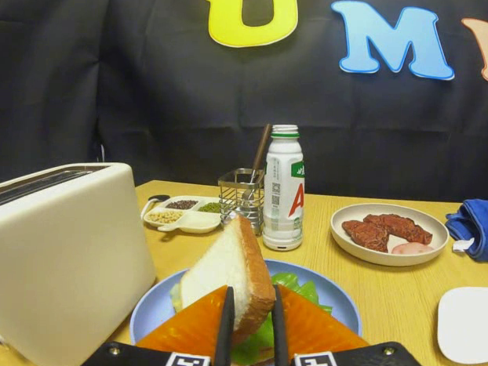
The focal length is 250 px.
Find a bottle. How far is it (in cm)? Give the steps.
Pixel: (283, 186)
Edge pixels: (264, 187), (303, 188)
Size in pixels = √((303 - 264)² + (188 - 187)²) = 39 px
Actual size ≈ 5.5 cm
Distance from the camera = focal length · actual size / size in pixels = 250 · 5.5 / 39 = 35.3 cm
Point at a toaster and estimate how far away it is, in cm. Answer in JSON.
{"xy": [50, 255], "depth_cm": 12.3}
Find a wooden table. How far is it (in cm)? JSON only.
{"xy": [407, 295], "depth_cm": 24.0}
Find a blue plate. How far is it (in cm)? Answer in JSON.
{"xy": [333, 302], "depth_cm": 22.1}
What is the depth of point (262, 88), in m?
0.643
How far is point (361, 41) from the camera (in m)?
0.545
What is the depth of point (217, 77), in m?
0.661
